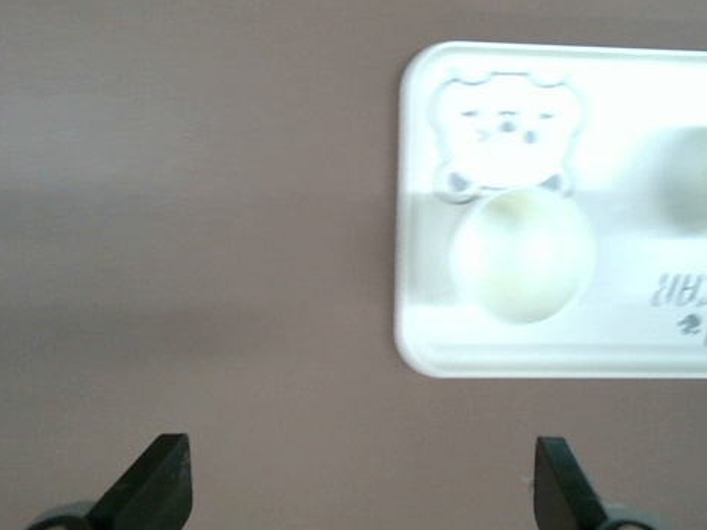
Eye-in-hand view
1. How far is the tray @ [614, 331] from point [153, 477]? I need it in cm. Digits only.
34.9
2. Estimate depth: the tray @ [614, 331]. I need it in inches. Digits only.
15.7
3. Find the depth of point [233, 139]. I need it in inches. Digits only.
15.3
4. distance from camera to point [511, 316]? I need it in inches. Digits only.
15.5
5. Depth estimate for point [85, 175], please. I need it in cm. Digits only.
39.7
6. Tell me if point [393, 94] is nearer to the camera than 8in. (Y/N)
N
